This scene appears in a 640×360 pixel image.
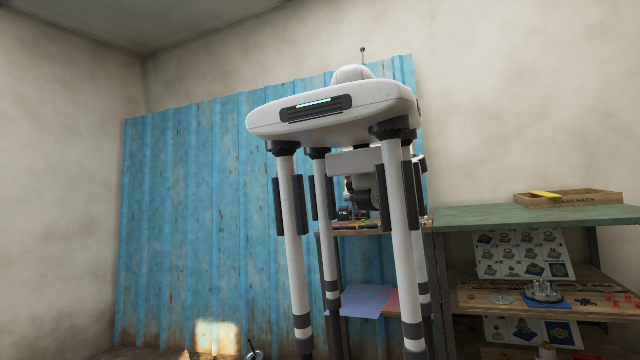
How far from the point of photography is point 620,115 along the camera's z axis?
156.2 centimetres

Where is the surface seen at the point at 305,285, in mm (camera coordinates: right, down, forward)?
(-41, 298, 832)

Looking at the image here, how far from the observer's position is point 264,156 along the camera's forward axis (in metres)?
2.124

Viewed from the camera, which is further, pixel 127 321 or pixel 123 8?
pixel 127 321

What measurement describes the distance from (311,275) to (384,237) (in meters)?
0.532

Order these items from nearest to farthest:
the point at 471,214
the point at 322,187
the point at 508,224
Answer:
the point at 322,187, the point at 508,224, the point at 471,214

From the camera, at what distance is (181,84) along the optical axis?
105.88 inches

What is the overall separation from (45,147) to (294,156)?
175.2 centimetres

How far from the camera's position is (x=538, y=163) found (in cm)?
170.4

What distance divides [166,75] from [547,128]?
3.016 m

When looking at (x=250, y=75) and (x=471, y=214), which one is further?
(x=250, y=75)

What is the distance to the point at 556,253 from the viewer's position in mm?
1512

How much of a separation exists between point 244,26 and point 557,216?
2.444 meters

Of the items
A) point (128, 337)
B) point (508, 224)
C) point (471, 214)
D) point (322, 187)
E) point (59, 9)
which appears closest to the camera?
point (322, 187)

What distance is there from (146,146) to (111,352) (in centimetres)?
160.6

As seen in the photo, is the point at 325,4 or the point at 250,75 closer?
the point at 325,4

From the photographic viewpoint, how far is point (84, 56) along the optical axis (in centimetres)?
237.1

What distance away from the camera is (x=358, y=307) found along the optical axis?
4.835 feet

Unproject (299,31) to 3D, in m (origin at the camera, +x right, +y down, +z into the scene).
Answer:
(-0.156, -1.126, 2.234)

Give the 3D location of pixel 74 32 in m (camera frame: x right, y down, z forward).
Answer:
(-1.935, -1.163, 2.322)

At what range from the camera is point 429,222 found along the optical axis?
1.392 metres

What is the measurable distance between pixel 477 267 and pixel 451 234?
0.303 meters

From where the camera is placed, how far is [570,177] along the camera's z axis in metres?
1.651
